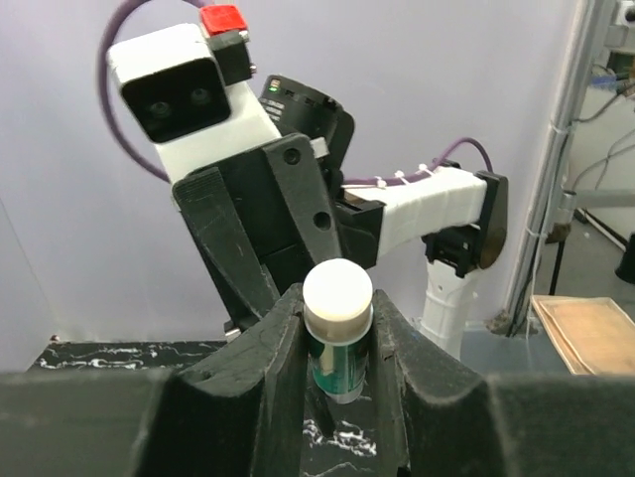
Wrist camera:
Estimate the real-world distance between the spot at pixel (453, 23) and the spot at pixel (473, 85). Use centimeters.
Approximately 10.7 centimeters.
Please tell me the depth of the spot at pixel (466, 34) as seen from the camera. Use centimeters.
Roughly 68.1 centimeters from the viewpoint.
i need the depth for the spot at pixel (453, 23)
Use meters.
Approximately 0.673 meters.
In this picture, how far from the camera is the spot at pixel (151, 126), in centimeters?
It's about 20.0 centimeters away.
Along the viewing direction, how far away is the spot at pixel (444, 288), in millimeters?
564 millimeters from the camera.
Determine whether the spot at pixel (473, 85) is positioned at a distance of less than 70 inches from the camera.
yes
